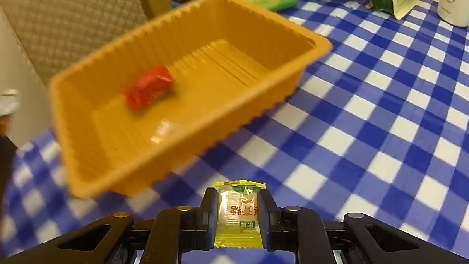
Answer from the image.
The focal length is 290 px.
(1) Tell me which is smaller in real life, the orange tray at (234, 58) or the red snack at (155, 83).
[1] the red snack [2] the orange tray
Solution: 1
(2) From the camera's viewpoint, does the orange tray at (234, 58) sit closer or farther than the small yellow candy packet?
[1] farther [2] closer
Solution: 1
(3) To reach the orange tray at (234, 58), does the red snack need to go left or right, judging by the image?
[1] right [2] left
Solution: 1
